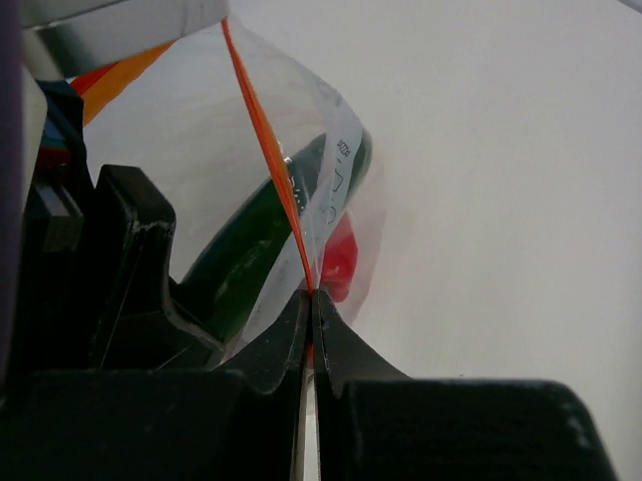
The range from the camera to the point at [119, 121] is 34 cm.
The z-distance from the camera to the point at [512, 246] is 41 cm.
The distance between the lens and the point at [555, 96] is 45 cm.
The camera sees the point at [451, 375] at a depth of 38 cm.
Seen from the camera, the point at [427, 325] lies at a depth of 38 cm.
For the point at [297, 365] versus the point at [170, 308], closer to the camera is the point at [297, 365].
